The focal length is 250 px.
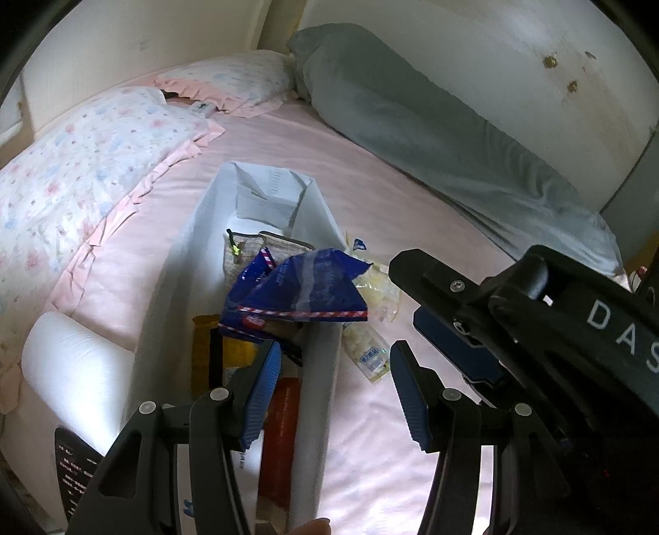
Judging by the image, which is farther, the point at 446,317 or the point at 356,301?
the point at 356,301

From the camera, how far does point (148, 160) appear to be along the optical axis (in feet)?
0.915

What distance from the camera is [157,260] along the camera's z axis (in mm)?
247

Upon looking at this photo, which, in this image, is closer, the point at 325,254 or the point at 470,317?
the point at 470,317

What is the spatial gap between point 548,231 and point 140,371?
714 mm

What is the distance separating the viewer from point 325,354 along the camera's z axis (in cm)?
16.0

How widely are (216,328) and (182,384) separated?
0.200 feet

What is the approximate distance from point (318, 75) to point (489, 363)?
72.8cm

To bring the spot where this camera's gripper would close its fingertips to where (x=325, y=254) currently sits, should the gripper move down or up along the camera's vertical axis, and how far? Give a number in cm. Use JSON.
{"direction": "up", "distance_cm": 5.1}

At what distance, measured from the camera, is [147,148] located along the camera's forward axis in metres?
0.276

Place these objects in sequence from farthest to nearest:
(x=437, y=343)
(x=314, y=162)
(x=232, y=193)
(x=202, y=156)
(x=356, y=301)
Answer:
(x=314, y=162), (x=202, y=156), (x=232, y=193), (x=356, y=301), (x=437, y=343)

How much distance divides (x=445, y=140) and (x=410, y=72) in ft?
0.843

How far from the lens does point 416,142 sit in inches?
19.90

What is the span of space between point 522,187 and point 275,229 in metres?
0.595

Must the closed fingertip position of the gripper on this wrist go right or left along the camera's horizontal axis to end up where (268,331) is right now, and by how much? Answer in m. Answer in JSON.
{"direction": "left", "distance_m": 0.043}

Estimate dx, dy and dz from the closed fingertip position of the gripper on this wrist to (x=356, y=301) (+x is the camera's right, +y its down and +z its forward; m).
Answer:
(0.013, -0.023, 0.011)

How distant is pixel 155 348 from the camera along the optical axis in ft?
0.411

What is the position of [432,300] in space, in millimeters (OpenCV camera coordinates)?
(33, 7, 80)

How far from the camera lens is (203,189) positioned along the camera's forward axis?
0.331 meters

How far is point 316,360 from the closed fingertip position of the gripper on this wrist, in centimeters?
4.1

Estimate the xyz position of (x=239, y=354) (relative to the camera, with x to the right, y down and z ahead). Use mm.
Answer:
(-73, 57, 182)

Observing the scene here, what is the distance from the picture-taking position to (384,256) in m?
0.358

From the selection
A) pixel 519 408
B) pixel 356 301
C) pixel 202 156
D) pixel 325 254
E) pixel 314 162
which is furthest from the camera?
pixel 314 162

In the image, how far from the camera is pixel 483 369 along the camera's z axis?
92 millimetres

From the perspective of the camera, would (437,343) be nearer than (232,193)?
Yes

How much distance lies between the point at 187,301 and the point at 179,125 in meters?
0.345

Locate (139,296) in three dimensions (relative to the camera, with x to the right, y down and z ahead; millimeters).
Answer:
(-212, 18, 217)
